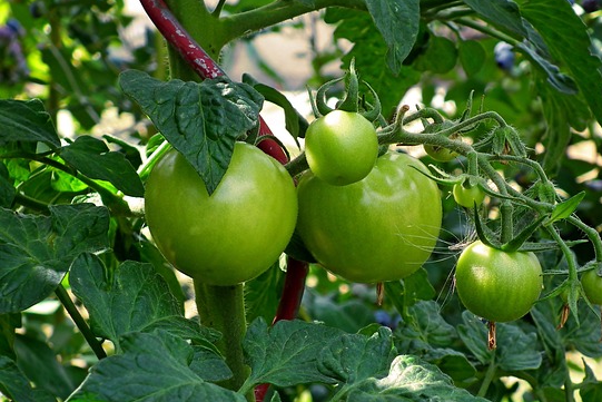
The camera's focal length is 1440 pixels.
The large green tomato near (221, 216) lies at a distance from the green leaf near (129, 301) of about 2.3 in.
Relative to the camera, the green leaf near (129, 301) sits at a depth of 25.8 in.
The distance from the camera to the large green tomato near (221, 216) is 25.4 in.
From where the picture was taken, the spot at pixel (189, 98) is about 24.7 in away.
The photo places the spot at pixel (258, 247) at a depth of 25.9 in.
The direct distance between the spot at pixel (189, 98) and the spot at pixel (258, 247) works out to 3.1 in.
